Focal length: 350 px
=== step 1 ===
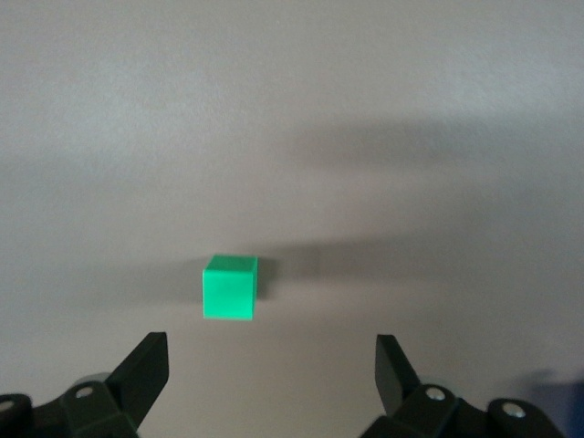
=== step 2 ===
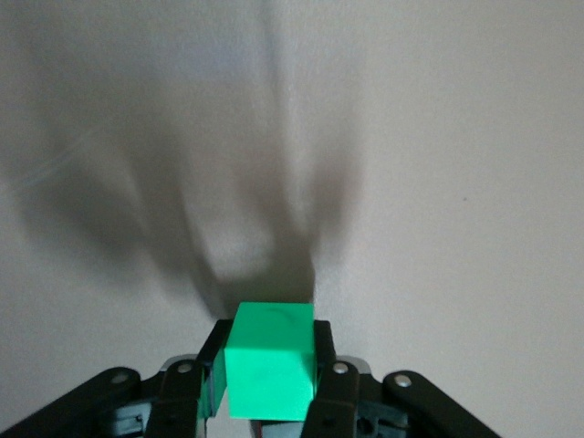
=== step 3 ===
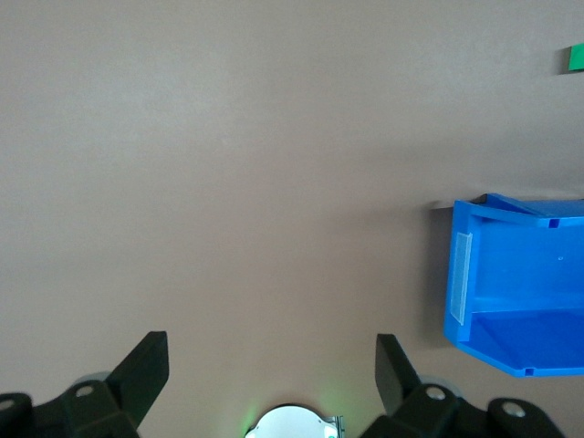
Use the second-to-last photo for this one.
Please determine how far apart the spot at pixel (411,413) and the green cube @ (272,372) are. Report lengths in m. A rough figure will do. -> approx 0.06 m
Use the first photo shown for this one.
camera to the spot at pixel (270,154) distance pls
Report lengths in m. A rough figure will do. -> It's roughly 0.24 m from the lens.
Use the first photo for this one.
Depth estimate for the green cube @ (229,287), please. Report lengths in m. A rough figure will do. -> 0.23 m from the camera.
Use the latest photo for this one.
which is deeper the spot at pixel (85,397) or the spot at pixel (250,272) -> The farther one is the spot at pixel (250,272).
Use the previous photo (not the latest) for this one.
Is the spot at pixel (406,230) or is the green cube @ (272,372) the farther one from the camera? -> Looks like the spot at pixel (406,230).
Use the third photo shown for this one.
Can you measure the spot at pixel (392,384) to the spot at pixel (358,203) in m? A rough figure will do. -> About 0.46 m.
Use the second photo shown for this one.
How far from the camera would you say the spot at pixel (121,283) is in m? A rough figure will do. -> 0.16 m, roughly.
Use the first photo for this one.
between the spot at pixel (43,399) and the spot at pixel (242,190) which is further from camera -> It would be the spot at pixel (43,399).
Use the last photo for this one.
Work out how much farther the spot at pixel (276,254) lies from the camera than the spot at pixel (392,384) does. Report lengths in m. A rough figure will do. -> That's about 0.47 m.
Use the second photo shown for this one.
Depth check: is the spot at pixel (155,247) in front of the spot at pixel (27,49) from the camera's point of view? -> No.
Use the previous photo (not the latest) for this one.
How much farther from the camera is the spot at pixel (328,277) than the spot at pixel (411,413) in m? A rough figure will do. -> Something like 0.08 m.
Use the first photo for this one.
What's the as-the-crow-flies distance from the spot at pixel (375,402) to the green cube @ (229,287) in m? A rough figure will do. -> approx 0.16 m
